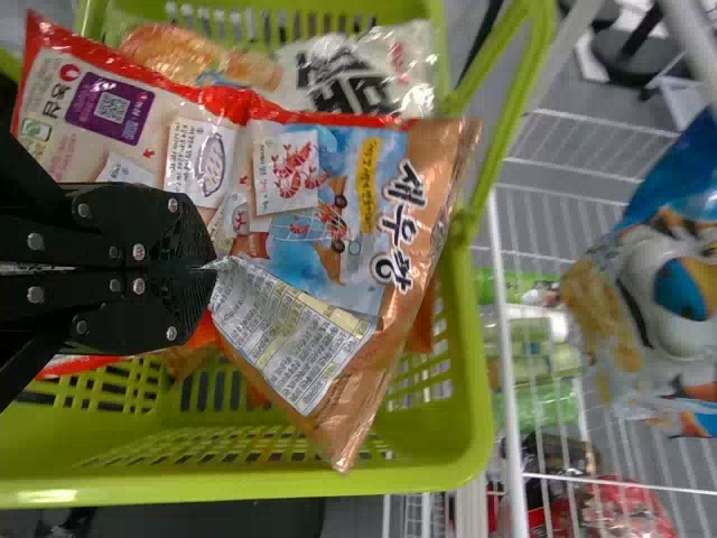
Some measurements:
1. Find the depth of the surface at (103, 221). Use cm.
11.9
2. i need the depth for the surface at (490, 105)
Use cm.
162.7
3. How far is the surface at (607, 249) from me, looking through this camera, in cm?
42.7
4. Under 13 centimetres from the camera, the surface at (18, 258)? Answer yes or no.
Yes
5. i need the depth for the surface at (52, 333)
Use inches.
4.2
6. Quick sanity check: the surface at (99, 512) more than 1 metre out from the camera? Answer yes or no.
No
